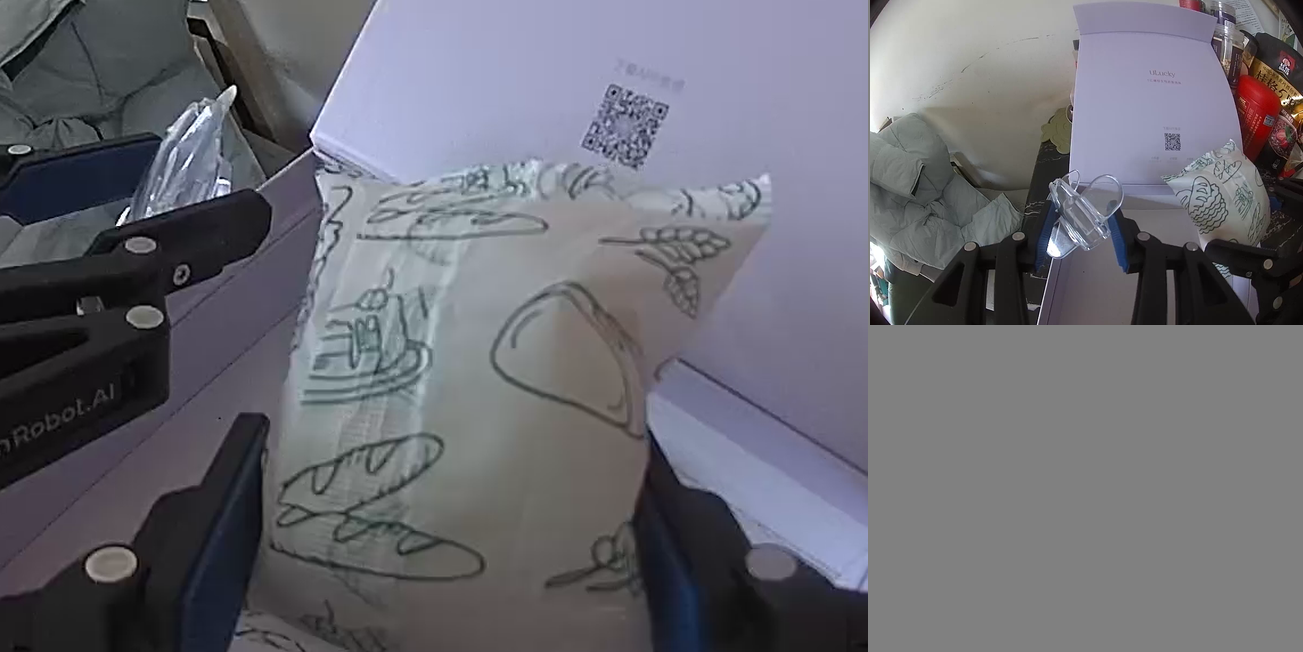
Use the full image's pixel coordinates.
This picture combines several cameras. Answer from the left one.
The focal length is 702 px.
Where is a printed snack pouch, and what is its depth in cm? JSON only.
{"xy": [477, 424], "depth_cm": 8.7}
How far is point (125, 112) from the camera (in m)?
0.741
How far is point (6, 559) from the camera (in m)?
0.215
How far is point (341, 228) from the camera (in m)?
0.113
